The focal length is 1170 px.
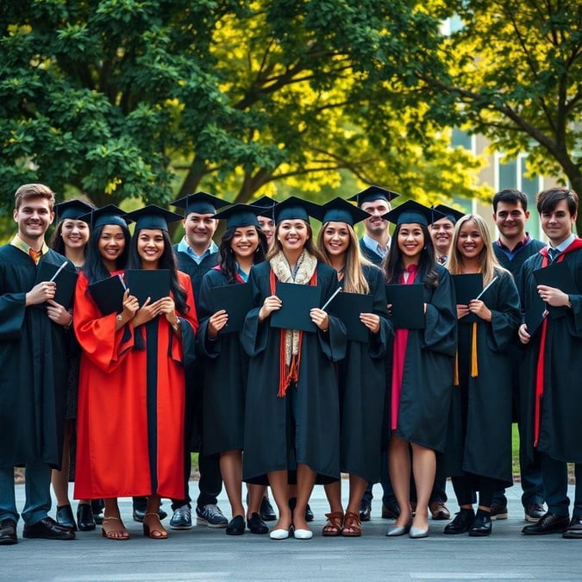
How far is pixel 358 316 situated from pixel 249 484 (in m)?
1.39

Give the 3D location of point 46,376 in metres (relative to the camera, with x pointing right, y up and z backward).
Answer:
(-1.64, -0.57, -7.85)

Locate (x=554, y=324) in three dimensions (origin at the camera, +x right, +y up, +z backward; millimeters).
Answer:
(1803, -230, -8008)

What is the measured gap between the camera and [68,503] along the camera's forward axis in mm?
8250

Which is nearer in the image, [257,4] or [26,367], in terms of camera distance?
[26,367]

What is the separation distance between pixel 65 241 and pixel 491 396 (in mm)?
3226

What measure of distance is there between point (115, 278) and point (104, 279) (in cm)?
8

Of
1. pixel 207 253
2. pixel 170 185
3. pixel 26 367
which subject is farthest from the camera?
pixel 170 185

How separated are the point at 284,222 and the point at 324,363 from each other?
100 centimetres

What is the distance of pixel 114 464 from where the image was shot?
306 inches

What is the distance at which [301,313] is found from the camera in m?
7.71

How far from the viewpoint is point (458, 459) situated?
8.04 m

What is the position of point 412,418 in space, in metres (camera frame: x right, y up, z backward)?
(0.82, -0.86, -7.86)

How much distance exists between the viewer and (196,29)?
15.4m

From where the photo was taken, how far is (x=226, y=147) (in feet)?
48.8

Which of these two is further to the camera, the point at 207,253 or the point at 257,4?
the point at 257,4

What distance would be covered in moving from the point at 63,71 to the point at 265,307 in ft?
30.4

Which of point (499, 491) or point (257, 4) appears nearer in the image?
point (499, 491)

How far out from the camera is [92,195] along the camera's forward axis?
15656 mm

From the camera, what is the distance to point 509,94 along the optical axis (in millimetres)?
15594

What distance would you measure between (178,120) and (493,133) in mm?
4632

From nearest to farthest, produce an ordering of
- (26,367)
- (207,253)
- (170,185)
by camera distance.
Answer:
1. (26,367)
2. (207,253)
3. (170,185)

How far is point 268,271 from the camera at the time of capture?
8.00 metres
